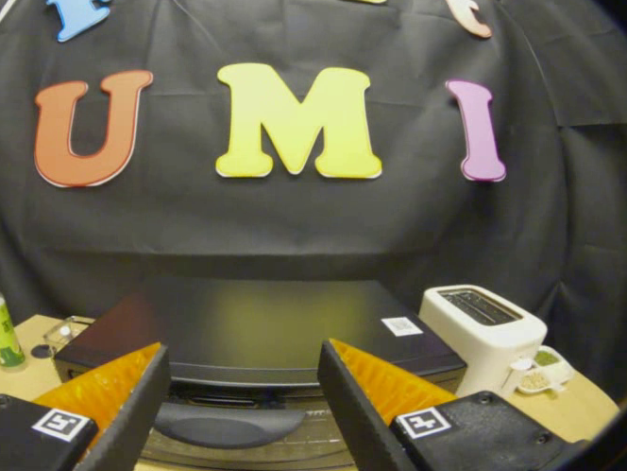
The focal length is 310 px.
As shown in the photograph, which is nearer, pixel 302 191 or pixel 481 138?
pixel 302 191

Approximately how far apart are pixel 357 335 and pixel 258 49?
0.691m

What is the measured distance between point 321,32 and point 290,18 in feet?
0.295

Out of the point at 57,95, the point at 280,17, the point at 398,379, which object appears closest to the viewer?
the point at 398,379

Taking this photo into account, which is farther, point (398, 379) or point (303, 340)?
point (303, 340)

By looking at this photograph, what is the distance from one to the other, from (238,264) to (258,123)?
0.328 metres

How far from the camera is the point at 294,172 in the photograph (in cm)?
60.1

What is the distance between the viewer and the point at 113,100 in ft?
1.661

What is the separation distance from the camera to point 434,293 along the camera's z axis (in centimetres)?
44.8

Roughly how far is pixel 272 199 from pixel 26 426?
57.0 cm

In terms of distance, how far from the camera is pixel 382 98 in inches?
25.53

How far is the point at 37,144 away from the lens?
1.516ft

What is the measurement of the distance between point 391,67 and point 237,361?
0.787 metres

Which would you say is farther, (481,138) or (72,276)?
(481,138)

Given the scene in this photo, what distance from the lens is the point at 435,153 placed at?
0.664 metres

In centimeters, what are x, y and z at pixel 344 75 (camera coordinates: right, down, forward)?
(9.3, -42.2, 63.0)

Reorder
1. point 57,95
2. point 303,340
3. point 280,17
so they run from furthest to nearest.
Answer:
point 280,17 → point 57,95 → point 303,340

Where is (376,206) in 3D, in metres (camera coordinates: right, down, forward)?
(0.133, -0.068, 0.637)

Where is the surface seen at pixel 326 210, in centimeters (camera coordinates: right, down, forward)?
(2.7, -5.7, 61.4)

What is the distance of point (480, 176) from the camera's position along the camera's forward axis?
0.685 m

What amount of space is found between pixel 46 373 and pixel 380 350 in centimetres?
50.2

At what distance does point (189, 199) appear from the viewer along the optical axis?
1.816ft

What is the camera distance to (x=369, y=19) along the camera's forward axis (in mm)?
639
